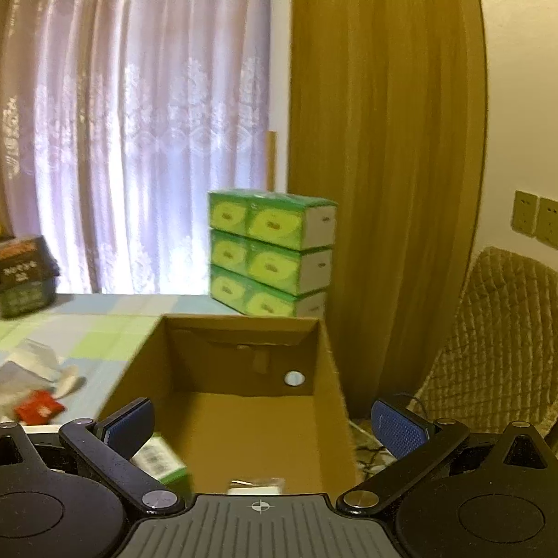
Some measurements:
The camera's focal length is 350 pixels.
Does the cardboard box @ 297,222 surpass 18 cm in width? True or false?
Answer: false
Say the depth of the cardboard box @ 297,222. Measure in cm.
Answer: 53.1
